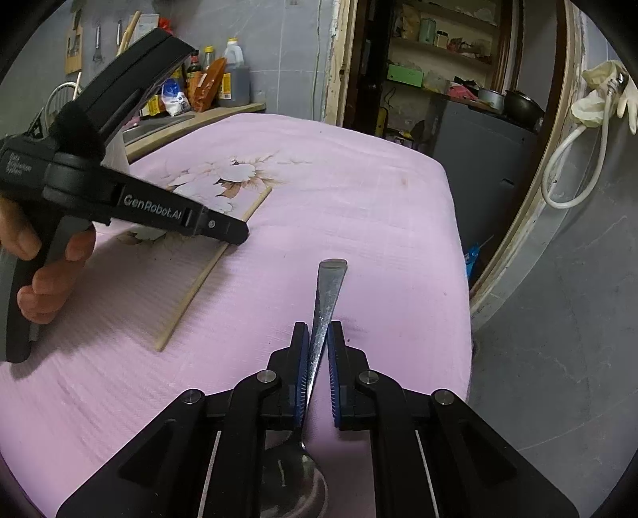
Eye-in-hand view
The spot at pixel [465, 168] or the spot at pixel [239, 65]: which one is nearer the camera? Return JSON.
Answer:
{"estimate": "spot at pixel [239, 65]"}
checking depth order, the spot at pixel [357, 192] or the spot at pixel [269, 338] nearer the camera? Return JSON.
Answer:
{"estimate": "spot at pixel [269, 338]"}
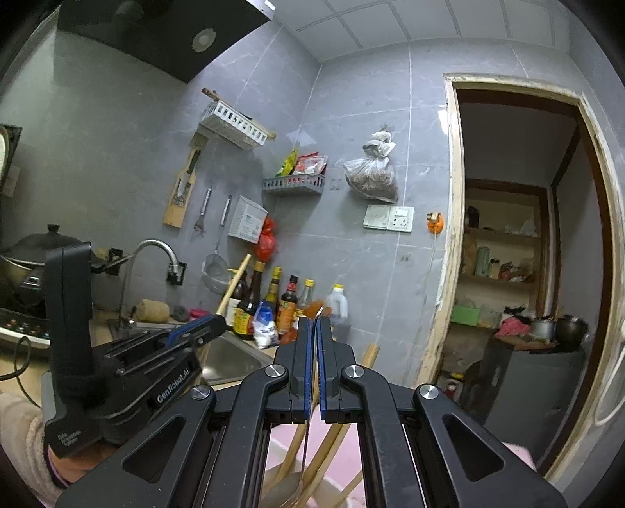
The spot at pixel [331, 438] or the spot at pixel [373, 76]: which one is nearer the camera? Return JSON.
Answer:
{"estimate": "spot at pixel [331, 438]"}
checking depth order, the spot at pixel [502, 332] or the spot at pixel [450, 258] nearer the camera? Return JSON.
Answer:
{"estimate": "spot at pixel [450, 258]"}
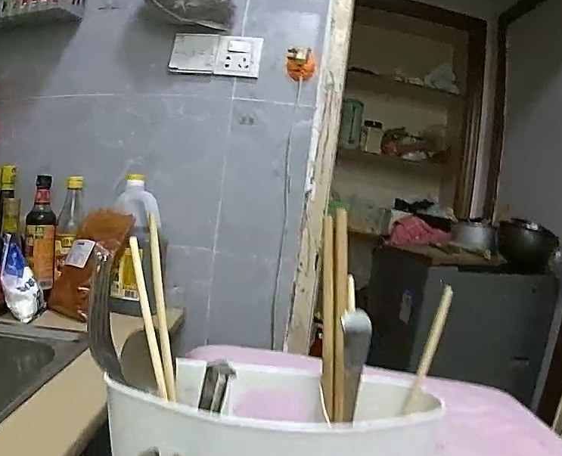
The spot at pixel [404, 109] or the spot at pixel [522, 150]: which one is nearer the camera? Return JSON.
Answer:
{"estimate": "spot at pixel [522, 150]"}
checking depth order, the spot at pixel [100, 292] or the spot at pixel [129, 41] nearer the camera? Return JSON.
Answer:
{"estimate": "spot at pixel [100, 292]"}
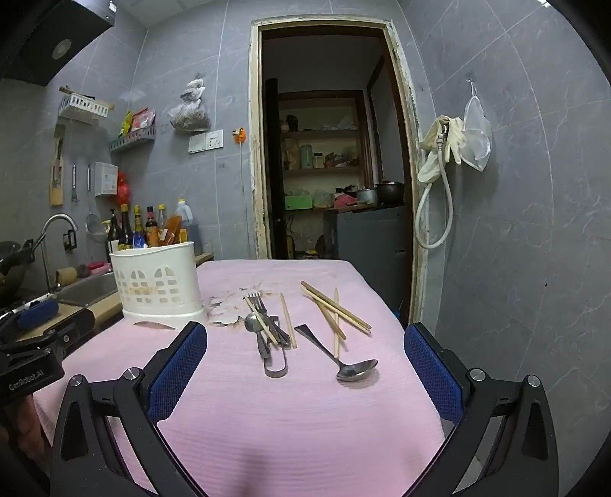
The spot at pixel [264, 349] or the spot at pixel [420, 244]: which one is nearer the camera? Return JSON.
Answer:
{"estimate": "spot at pixel [264, 349]"}
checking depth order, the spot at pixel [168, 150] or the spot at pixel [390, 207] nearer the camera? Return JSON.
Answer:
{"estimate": "spot at pixel [168, 150]"}
